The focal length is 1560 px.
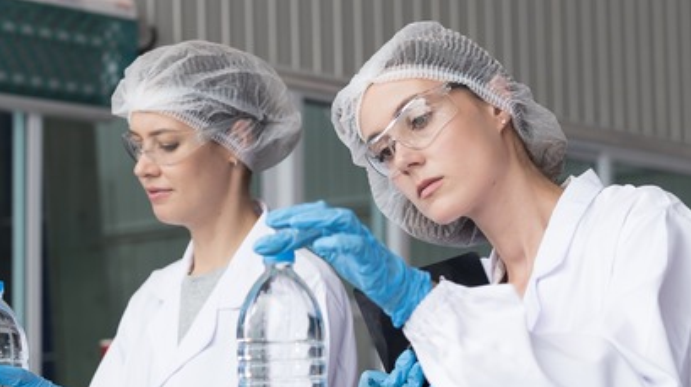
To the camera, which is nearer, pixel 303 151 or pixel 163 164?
pixel 163 164

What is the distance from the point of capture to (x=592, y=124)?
6.57m

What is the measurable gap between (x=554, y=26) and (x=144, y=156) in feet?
13.1

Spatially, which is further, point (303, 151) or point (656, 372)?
point (303, 151)

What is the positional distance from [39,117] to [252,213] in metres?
1.90

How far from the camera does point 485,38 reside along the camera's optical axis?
614 cm

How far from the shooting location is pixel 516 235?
7.43 feet

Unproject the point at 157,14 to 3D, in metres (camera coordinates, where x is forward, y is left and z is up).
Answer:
(4.90, 0.59, 0.56)

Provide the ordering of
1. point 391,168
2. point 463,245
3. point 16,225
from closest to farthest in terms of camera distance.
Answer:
point 391,168
point 463,245
point 16,225

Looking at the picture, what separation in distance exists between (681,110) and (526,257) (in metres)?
5.04

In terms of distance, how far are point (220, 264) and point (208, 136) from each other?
230 millimetres

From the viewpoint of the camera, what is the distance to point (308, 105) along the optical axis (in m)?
5.45

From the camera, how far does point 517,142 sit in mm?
2341

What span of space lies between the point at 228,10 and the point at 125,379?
2525mm

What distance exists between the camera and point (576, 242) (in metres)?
2.12

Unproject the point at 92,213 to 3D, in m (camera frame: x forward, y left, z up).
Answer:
(4.74, 0.77, -0.06)

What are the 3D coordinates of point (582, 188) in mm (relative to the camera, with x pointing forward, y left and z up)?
(2219, -336, 7)

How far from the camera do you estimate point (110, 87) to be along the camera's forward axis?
4637 mm

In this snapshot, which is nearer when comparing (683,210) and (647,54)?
(683,210)

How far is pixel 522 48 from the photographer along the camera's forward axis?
6.30 metres

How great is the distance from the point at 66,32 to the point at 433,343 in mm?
2988

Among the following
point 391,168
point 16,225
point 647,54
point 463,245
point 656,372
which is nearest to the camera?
point 656,372

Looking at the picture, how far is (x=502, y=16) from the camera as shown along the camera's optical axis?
20.5ft
